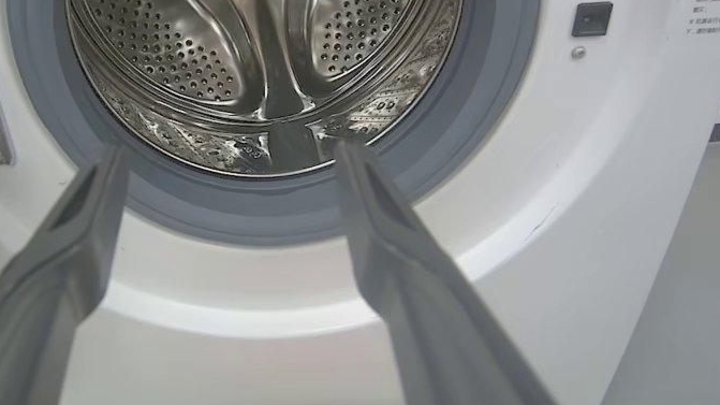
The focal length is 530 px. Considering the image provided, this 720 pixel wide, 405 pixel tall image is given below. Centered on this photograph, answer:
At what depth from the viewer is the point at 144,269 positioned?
16.36 inches

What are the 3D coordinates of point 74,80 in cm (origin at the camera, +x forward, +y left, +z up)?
(33.4, 19.8, 8.4)

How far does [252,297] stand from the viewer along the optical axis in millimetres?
454

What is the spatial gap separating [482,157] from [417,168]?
0.05 meters

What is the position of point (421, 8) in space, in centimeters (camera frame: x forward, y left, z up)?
(73.2, -8.4, 26.7)

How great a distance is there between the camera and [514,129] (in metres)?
0.41

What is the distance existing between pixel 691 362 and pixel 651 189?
43.2 centimetres

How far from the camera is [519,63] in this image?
37.6 centimetres

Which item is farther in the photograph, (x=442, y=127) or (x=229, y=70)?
(x=229, y=70)

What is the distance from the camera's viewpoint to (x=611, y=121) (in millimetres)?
402

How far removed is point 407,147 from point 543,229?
11.6 centimetres

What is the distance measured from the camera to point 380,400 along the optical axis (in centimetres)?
53.2

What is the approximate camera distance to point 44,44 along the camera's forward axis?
0.970 ft

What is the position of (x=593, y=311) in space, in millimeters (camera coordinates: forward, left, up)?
(508, -191, -88)

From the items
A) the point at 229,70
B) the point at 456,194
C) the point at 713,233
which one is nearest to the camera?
the point at 456,194

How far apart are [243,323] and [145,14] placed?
0.45 meters

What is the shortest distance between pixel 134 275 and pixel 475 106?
0.962 ft

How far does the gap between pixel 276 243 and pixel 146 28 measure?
1.400ft

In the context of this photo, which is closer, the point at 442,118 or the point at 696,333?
the point at 442,118

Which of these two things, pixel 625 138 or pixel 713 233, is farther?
pixel 713 233

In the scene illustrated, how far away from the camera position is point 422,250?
8.2 centimetres

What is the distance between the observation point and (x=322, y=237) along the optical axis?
43.1cm

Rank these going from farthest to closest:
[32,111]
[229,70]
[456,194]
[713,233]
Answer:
[713,233] > [229,70] > [456,194] > [32,111]
